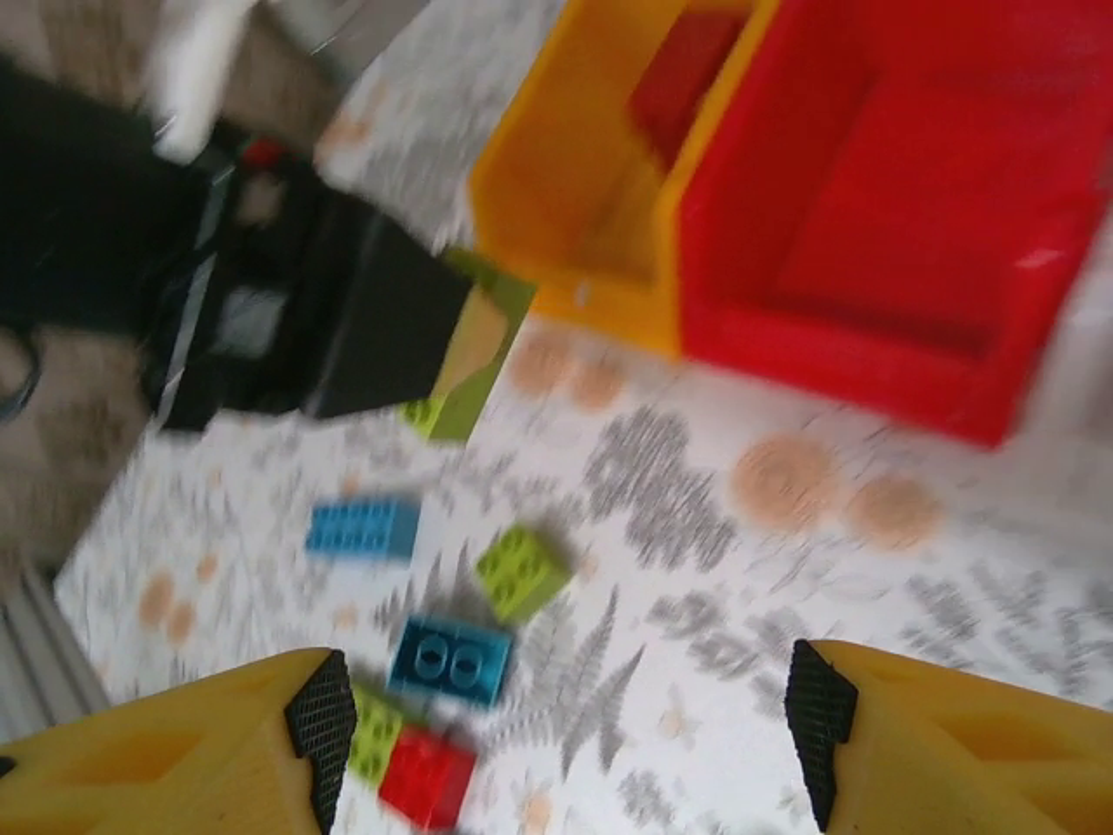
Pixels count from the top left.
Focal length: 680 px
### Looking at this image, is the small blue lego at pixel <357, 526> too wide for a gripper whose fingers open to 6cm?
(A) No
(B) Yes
A

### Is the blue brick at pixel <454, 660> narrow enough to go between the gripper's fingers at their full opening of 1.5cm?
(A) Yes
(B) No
B

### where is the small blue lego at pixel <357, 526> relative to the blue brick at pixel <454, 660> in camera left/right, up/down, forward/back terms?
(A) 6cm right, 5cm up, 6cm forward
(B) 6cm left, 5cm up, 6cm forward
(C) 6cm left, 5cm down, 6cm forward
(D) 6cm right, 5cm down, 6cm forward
B

